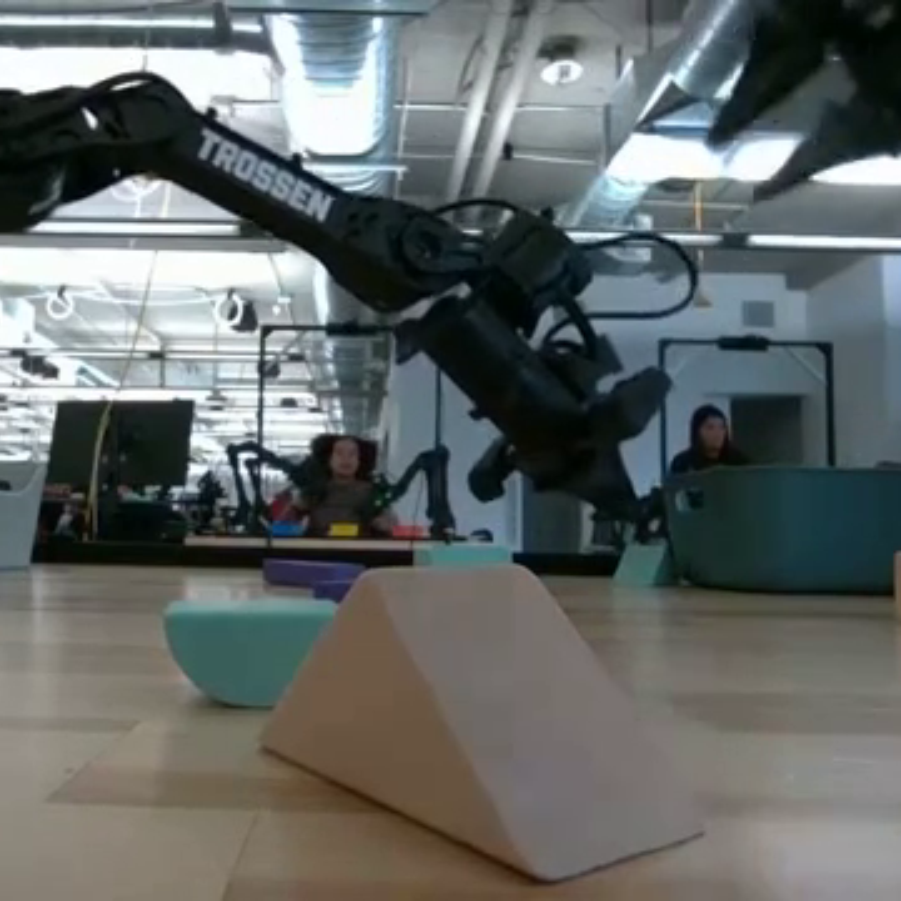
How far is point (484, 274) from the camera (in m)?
0.58
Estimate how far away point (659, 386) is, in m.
0.51
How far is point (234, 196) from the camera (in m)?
0.52
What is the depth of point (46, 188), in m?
0.47
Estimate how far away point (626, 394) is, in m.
0.50
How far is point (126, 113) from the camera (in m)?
0.48
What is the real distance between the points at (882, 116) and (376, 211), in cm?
30.2
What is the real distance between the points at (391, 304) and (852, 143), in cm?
29.1
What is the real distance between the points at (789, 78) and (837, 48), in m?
0.04
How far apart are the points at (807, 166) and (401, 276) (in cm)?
25.3
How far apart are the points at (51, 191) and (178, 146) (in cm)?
8.0
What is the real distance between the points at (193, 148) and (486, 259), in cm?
20.0
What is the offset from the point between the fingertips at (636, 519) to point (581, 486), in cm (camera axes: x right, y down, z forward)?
-4.8, -2.5, -2.8
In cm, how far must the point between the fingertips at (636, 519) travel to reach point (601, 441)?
11.0
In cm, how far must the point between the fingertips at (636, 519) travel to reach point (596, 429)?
11.8
